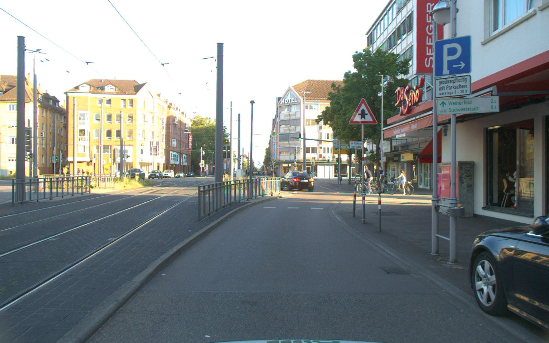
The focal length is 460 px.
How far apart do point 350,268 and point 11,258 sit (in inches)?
221

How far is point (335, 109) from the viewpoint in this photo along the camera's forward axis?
4456 centimetres

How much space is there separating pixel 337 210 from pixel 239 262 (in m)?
10.6

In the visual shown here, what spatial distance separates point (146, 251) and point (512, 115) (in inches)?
401

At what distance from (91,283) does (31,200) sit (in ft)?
48.0

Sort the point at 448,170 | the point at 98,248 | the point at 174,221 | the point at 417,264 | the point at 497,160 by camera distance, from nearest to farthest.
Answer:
the point at 417,264 < the point at 98,248 < the point at 174,221 < the point at 448,170 < the point at 497,160

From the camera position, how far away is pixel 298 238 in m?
10.8

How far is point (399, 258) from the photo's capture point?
830 cm

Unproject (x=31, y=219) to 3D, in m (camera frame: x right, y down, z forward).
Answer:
(-7.22, 1.40, 13.47)

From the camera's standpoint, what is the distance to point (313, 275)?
6.92 m

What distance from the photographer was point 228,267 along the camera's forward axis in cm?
743

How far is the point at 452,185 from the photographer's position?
15.5 m

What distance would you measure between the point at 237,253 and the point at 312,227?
4.53m

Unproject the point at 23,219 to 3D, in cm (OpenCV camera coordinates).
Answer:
(-743, 140, 1343)

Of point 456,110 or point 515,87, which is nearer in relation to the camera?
point 456,110

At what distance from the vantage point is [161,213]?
15434 mm

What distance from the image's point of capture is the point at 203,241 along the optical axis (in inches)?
400

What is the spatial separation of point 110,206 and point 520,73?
48.6ft

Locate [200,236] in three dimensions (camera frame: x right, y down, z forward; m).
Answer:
(-1.75, 1.44, 10.22)

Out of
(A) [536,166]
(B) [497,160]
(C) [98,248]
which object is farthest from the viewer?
(B) [497,160]

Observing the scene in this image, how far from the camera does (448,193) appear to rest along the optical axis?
15759 mm

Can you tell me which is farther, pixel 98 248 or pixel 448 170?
pixel 448 170

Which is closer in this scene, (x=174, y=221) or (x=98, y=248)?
(x=98, y=248)
